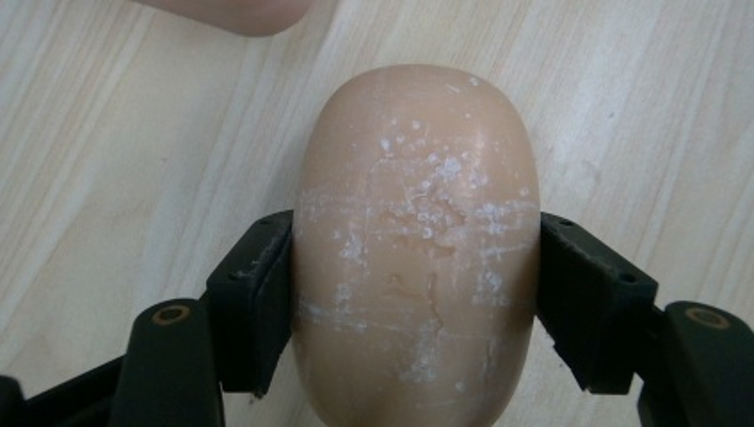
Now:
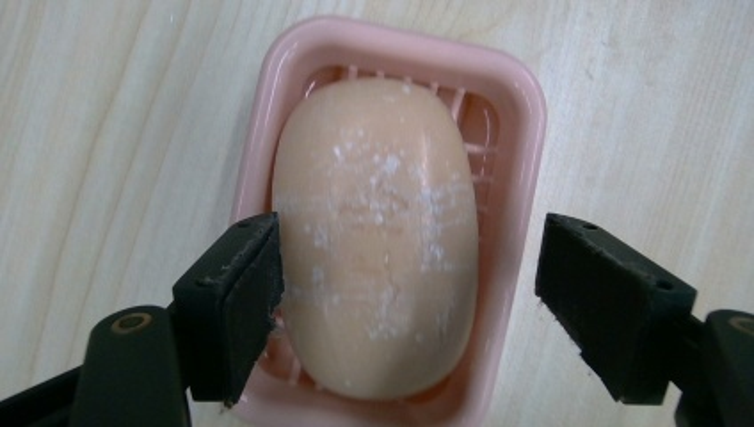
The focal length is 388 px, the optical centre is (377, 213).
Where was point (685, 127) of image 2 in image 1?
out of view
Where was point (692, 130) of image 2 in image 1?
out of view
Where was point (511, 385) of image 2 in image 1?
[368, 27]
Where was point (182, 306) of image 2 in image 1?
on the gripper
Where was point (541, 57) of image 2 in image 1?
out of view
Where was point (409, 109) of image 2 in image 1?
moved
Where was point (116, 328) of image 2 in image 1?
on the gripper
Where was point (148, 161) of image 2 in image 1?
out of view
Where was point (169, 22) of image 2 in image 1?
out of view
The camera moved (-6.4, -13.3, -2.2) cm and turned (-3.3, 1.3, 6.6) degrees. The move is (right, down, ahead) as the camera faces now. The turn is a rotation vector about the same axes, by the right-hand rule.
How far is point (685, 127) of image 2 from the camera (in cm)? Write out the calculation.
Same point in image 1: out of view, so can't triangulate
Depth ≈ 14.5 cm
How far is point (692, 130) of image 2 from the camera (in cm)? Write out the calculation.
Same point in image 1: out of view, so can't triangulate
Depth ≈ 14.5 cm
